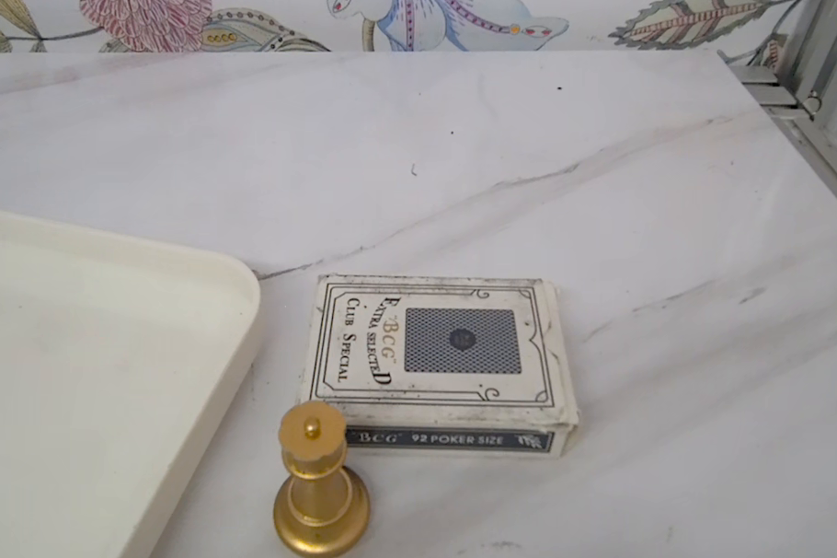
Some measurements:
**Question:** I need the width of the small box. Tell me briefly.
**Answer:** Something like 9.0 cm.

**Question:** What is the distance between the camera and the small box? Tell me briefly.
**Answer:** 21.3 cm, roughly.

